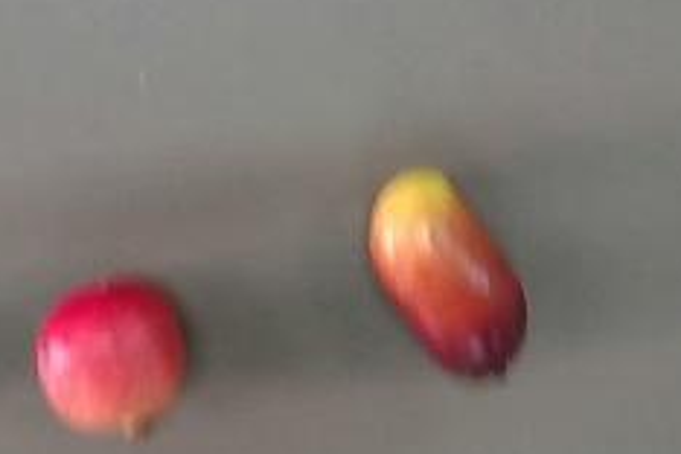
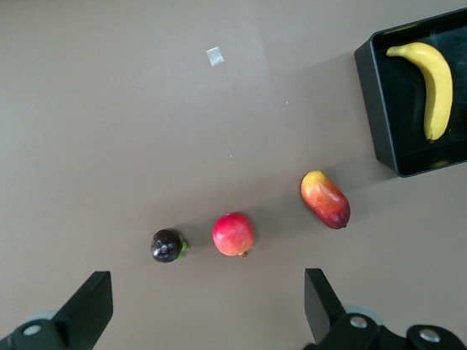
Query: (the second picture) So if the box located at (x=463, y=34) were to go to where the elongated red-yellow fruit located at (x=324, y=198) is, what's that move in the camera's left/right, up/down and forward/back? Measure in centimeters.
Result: left by 25.8 cm, down by 30.3 cm, back by 0.4 cm
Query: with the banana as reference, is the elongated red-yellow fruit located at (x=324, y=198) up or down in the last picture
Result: down
